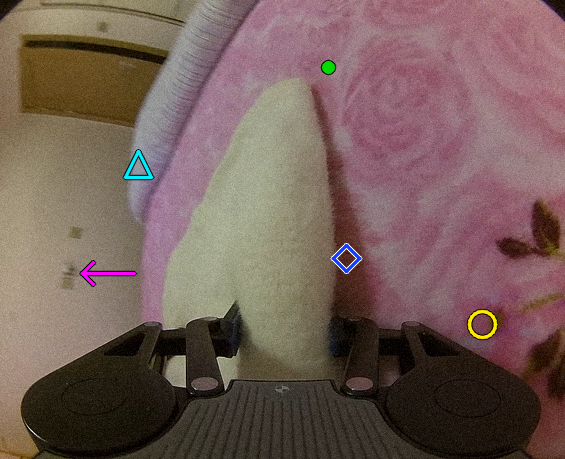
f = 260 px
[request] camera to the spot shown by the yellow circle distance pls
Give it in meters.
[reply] 0.080
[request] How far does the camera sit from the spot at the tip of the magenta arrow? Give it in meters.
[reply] 1.418
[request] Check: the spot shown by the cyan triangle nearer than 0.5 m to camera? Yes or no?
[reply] No
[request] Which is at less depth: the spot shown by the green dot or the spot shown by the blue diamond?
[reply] spot shown by the blue diamond
